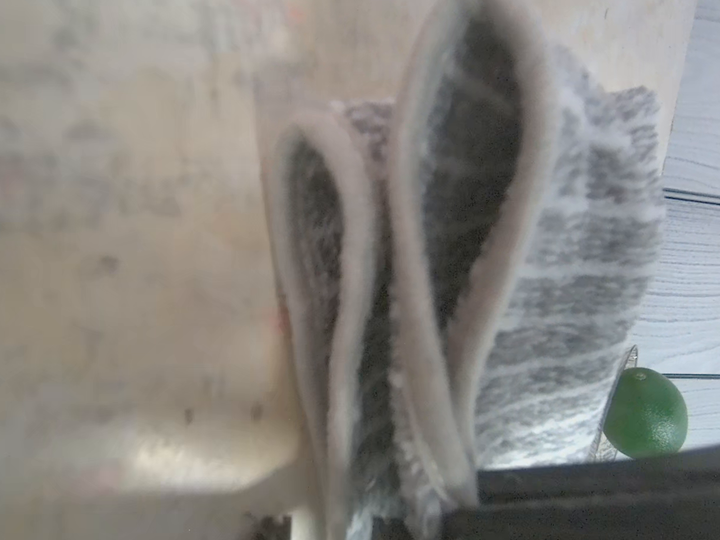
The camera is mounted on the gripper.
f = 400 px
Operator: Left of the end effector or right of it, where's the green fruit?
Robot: right
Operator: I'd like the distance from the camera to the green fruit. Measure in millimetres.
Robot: ~319 millimetres
